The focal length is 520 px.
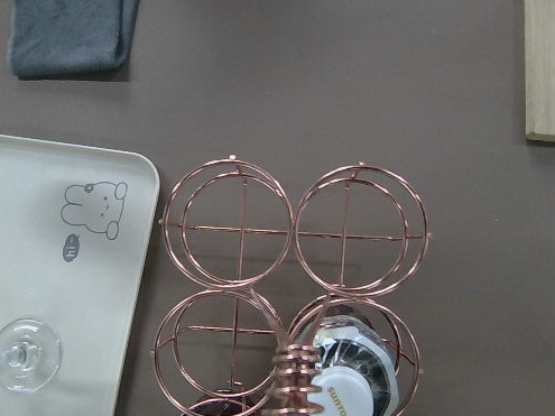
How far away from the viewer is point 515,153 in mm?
520

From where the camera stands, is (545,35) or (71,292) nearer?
(71,292)

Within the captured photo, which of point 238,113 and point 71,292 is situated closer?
point 71,292

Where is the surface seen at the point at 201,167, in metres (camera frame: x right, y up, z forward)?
(-0.076, 0.040, 0.519)

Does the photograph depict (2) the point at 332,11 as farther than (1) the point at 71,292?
Yes

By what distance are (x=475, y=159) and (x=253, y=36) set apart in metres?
0.258

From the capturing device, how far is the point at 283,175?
20.48 inches

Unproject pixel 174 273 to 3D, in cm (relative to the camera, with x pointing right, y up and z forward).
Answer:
(-10.0, -6.3, 49.8)

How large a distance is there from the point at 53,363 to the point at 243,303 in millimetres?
189

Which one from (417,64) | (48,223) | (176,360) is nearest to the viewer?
(176,360)

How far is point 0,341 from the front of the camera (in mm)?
482

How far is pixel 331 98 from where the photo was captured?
53.9 cm

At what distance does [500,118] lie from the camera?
529mm

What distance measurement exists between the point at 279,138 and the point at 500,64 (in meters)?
0.233

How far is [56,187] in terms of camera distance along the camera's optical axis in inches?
20.49

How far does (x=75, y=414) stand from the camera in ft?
1.527

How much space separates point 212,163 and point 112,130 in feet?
0.371

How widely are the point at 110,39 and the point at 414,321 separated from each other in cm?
41.6

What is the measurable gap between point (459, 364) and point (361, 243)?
13.9cm

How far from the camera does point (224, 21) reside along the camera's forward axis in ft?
1.848

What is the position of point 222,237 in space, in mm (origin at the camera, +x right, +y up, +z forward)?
(-54, -28, 506)

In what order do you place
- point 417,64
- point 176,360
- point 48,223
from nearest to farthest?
point 176,360 < point 48,223 < point 417,64

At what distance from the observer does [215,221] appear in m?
0.510
